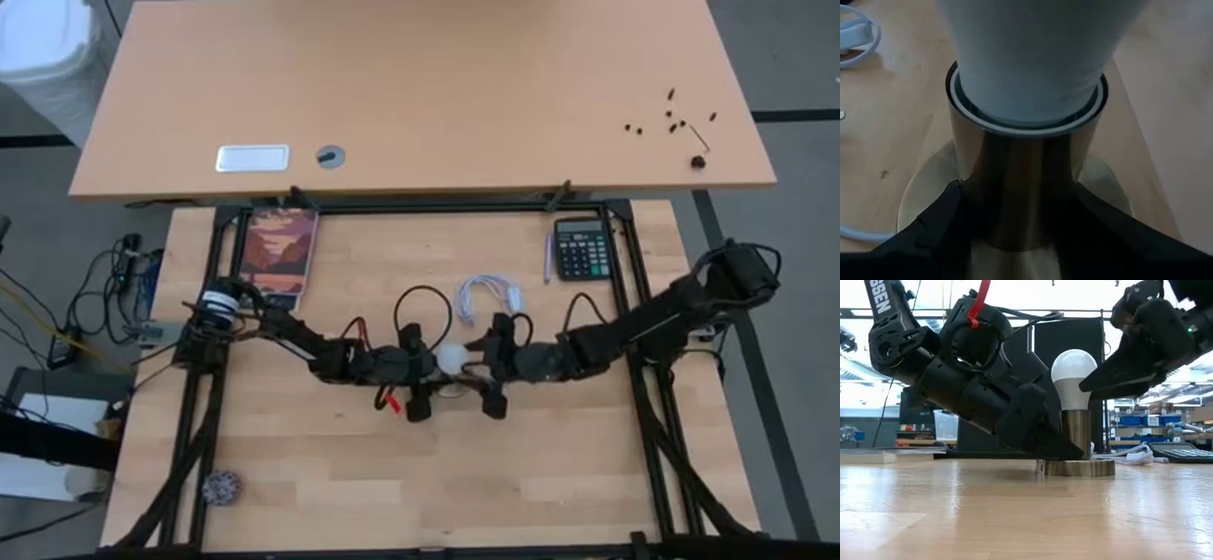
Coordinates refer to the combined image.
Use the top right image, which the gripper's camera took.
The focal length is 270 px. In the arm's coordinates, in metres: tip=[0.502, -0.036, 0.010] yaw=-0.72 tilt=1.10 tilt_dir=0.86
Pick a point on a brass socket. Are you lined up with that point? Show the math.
Brass socket: at (1024, 189)
Where the gripper would land, going straight down: (1014, 215)
Error right in the picture ≈ -0.001 m
Error up in the picture ≈ -0.020 m (measured in the arm's xy plane; from this camera angle, the point appears above the landing spot)
Picture right, in the arm's axes = (cos(yaw), sin(yaw)) = (cos(-0.72), sin(-0.72)) = (0.752, -0.659)
Picture up, in the arm's axes = (-sin(yaw), cos(yaw)) = (0.659, 0.752)
Move = error right × picture right + error up × picture up = -0.001 × (0.752, -0.659) + (-0.020) × (0.659, 0.752) = (-0.014, -0.014) m
Target = tip + move = (0.502, -0.036) + (-0.014, -0.014) = (0.488, -0.050) m
Length of the move = √((-0.014)² + (-0.014)²) = 0.01980 m
Lined up (within 0.02 m)? 0.01980 < 0.02, so yes
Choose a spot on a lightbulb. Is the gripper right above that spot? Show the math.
Lightbulb: at (1033, 54)
Where the gripper would land, going straight down: (1014, 215)
Error right in the picture ≈ -0.002 m
Error up in the picture ≈ -0.015 m (measured in the arm's xy plane; from this camera angle, the point appears above the landing spot)
Picture right, in the arm's axes = (cos(yaw), sin(yaw)) = (cos(-0.72), sin(-0.72)) = (0.752, -0.659)
Picture up, in the arm's axes = (-sin(yaw), cos(yaw)) = (0.659, 0.752)
Move = error right × picture right + error up × picture up = -0.002 × (0.752, -0.659) + (-0.015) × (0.659, 0.752) = (-0.011, -0.010) m
Target = tip + move = (0.502, -0.036) + (-0.011, -0.010) = (0.491, -0.046) m
Length of the move = √((-0.011)² + (-0.010)²) = 0.015 m
Lined up (within 0.02 m)? 0.015 < 0.02, so yes
